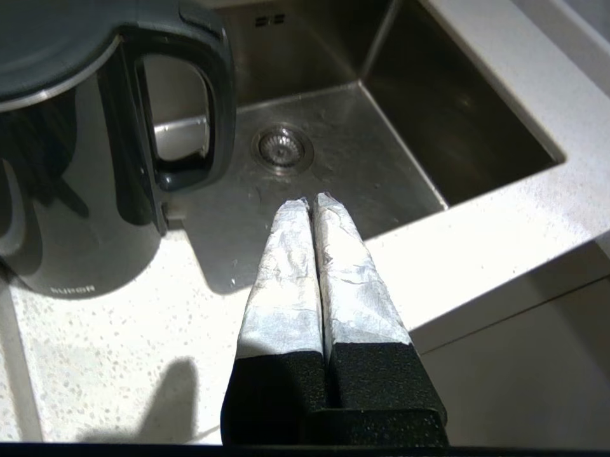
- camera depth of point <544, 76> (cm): 64.6
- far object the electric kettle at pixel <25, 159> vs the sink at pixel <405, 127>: sink
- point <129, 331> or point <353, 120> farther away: point <353, 120>
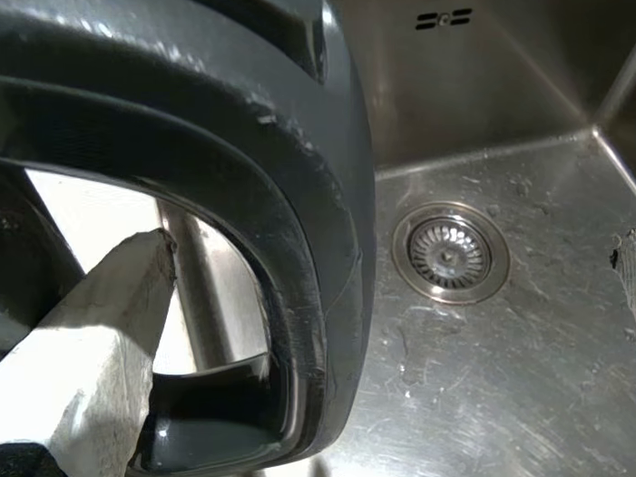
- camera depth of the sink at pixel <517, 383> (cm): 49.3
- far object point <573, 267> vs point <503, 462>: point <573, 267>
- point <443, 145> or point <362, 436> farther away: point <443, 145>
